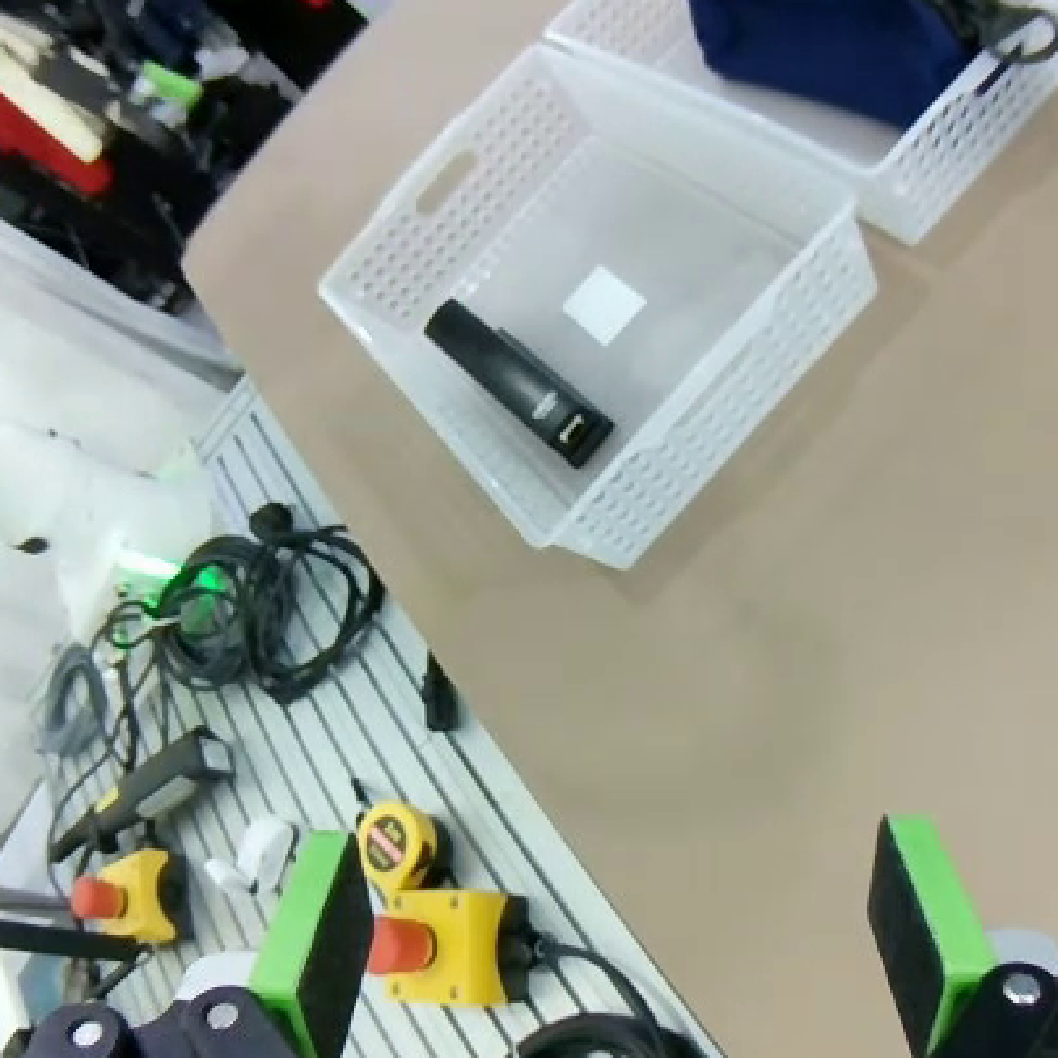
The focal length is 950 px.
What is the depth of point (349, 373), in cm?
65.3
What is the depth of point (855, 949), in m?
0.364
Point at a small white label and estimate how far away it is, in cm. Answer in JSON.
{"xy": [606, 305], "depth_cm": 54.0}
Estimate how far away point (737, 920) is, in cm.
39.4
